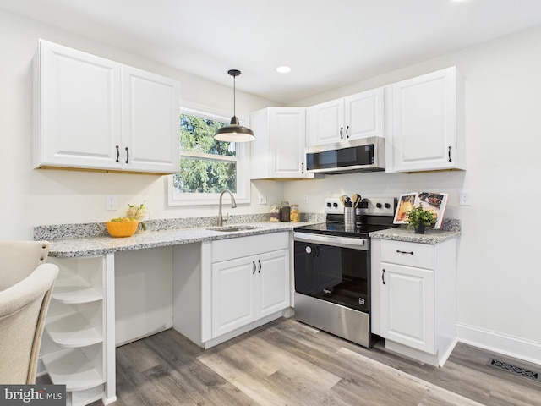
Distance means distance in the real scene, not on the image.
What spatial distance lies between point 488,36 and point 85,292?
3336 millimetres

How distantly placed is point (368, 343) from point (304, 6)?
96.4 inches

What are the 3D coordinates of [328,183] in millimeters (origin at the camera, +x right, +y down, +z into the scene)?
(652, -224, 3357)

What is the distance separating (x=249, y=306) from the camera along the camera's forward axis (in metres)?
2.54

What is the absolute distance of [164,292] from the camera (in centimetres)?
266

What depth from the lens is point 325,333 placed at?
260cm

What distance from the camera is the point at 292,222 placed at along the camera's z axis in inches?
132

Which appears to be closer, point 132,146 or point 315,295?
point 132,146

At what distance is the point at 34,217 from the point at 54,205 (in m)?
0.14

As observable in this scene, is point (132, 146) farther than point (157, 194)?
No

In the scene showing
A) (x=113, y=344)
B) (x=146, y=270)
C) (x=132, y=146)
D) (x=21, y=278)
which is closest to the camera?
(x=21, y=278)

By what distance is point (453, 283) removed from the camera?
2443mm

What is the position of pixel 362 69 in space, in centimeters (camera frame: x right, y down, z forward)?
(87, -126, 283)

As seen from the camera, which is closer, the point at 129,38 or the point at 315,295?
the point at 129,38

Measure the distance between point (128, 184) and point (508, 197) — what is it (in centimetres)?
297

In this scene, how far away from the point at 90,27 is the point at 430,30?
2.43 m

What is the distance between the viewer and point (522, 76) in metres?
2.20

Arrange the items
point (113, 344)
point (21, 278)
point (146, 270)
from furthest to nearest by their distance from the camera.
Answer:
1. point (146, 270)
2. point (113, 344)
3. point (21, 278)

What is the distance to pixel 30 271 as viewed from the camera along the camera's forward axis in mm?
1307

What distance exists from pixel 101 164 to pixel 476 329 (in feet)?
10.2

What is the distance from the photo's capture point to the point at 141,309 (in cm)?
252

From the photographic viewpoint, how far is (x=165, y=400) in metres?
1.74

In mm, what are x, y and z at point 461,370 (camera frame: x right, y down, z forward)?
(1297, 1136, 2020)
